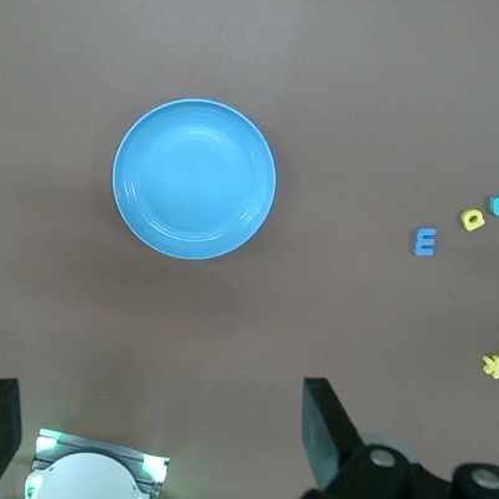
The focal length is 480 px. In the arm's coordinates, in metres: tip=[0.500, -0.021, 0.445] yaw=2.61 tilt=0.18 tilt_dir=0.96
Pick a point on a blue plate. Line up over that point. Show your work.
Blue plate: pixel (193, 170)
Where the gripper would land: (189, 162)
Offset right in the image ≈ 0.006 m
Offset up in the image ≈ -0.009 m
Image right, in the arm's axes = (cos(yaw), sin(yaw)) = (cos(2.61), sin(2.61)) = (-0.862, 0.507)
Image up, in the arm's axes = (-sin(yaw), cos(yaw)) = (-0.507, -0.862)
Move = offset right × image right + offset up × image up = 0.006 × (-0.862, 0.507) + (-0.009) × (-0.507, -0.862) = (-0.001, 0.011) m
New position = tip + move = (0.500, -0.021) + (-0.001, 0.011) = (0.499, -0.010) m
Distance to move = √((-0.001)² + 0.011²) = 0.011 m
Lined up before the move (within 0.02 m)? 0.011 < 0.02, so yes
